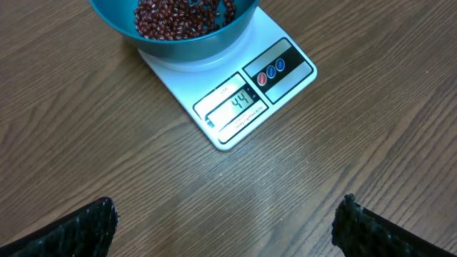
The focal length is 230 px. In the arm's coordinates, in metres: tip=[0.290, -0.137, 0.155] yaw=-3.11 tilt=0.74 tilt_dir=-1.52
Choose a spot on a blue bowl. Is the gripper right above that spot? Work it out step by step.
Blue bowl: at (188, 50)
Where the gripper would land: (230, 202)
Offset right in the image ≈ -0.038 m
Offset up in the image ≈ 0.129 m
Image right, in the arm's axes = (cos(yaw), sin(yaw)) = (cos(-3.11), sin(-3.11)) = (-1.000, -0.032)
Image up, in the arm's axes = (-sin(yaw), cos(yaw)) = (0.032, -1.000)
Move = offset right × image right + offset up × image up = -0.038 × (-1.000, -0.032) + 0.129 × (0.032, -1.000) = (0.042, -0.128) m
Target = tip + move = (0.290, -0.137) + (0.042, -0.128) = (0.332, -0.265) m
Distance to move = √(0.042² + (-0.128)²) = 0.135 m
Lined up (within 0.02 m)? 0.135 ≥ 0.02, so no
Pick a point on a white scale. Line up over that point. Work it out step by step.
White scale: at (232, 88)
Where the gripper would land: (230, 202)
Offset right in the image ≈ 0.001 m
Offset up in the image ≈ 0.123 m
Image right, in the arm's axes = (cos(yaw), sin(yaw)) = (cos(-3.11), sin(-3.11)) = (-1.000, -0.032)
Image up, in the arm's axes = (-sin(yaw), cos(yaw)) = (0.032, -1.000)
Move = offset right × image right + offset up × image up = 0.001 × (-1.000, -0.032) + 0.123 × (0.032, -1.000) = (0.003, -0.123) m
Target = tip + move = (0.290, -0.137) + (0.003, -0.123) = (0.293, -0.260) m
Distance to move = √(0.003² + (-0.123)²) = 0.123 m
Already lined up (within 0.02 m)? 0.123 ≥ 0.02, so no
